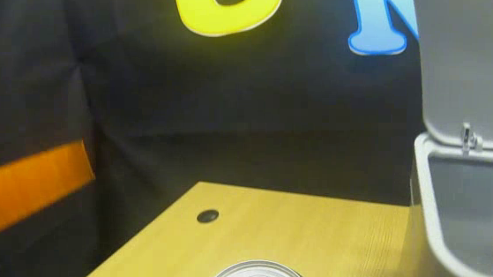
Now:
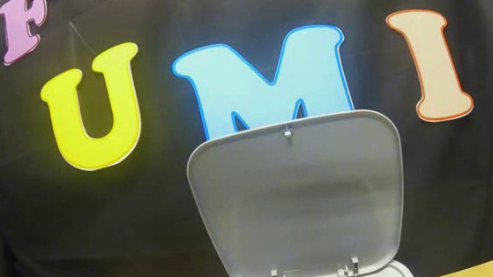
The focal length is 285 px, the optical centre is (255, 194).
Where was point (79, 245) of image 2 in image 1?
[183, 122]
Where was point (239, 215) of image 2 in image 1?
[450, 53]
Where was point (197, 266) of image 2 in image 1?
[320, 150]
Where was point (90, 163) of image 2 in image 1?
[217, 29]
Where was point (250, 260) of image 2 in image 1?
[445, 107]
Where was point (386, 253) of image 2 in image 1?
out of view
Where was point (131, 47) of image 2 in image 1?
out of view
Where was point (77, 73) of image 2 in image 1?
out of view
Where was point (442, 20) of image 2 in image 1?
out of view
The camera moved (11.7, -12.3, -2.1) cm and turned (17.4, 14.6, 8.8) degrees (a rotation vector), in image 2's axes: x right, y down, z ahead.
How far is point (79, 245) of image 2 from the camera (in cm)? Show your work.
Match in image 1: (183, 122)
Lens distortion: too large to triangulate
Estimated depth ≈ 68.0 cm
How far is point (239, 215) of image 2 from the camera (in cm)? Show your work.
Match in image 1: (450, 53)
Lens distortion: too large to triangulate
Estimated depth ≈ 27.6 cm
